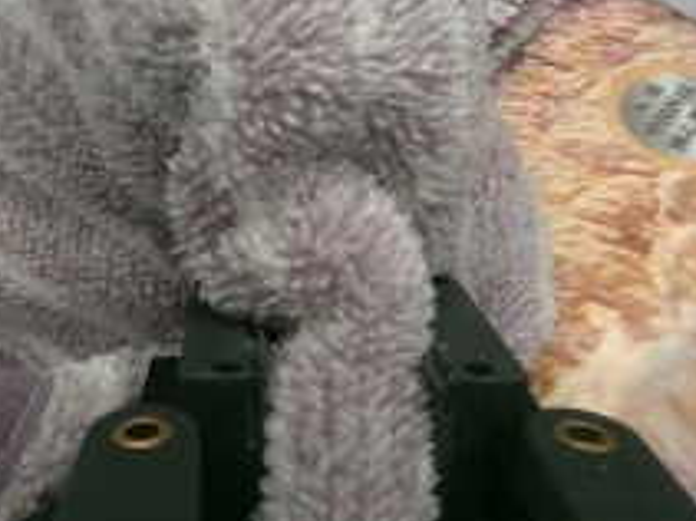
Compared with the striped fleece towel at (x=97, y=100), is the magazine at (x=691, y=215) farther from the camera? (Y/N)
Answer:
Y
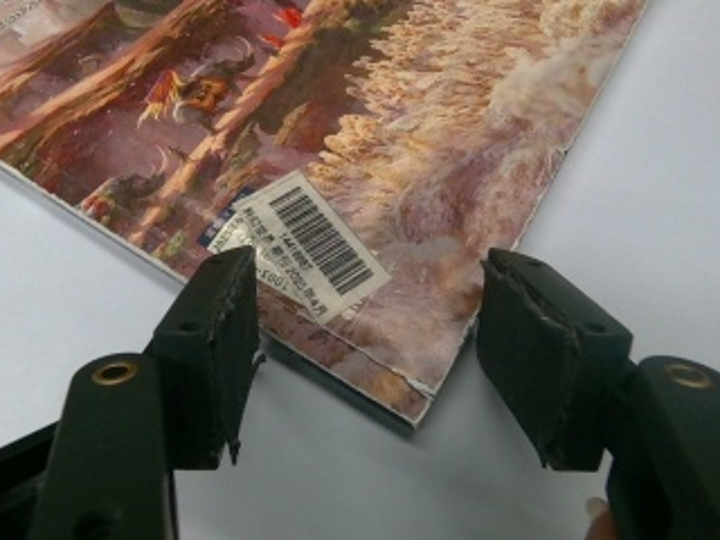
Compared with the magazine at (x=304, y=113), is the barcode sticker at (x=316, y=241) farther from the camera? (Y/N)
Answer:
N
